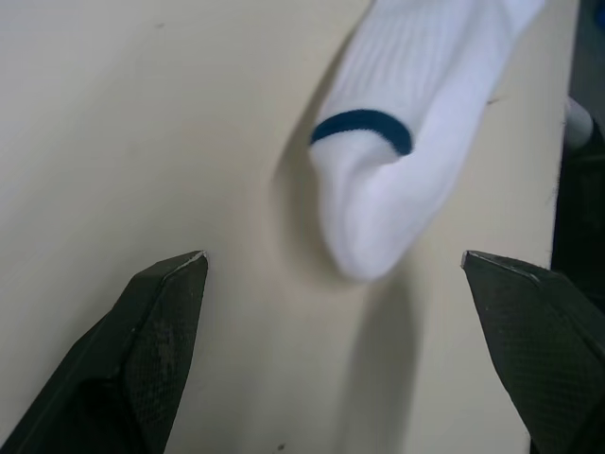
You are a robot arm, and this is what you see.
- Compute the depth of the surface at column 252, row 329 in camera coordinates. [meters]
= 0.104
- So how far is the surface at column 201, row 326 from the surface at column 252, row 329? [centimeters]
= 1.4
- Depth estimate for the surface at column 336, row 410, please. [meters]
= 0.105
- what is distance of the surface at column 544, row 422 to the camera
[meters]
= 0.068
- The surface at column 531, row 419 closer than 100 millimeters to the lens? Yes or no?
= Yes.
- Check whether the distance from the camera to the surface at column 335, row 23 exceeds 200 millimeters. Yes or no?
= No.
